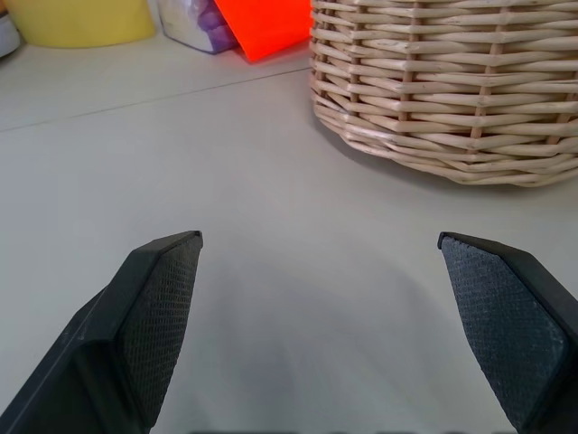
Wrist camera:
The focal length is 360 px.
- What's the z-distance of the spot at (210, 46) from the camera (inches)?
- 13.4 inches
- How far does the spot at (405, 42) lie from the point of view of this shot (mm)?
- 153 millimeters
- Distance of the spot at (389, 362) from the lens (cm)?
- 12.3 centimeters
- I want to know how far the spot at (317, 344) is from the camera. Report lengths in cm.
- 12.9 centimeters
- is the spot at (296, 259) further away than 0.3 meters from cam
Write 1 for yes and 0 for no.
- 0
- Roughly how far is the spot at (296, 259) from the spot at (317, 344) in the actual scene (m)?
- 0.041 meters
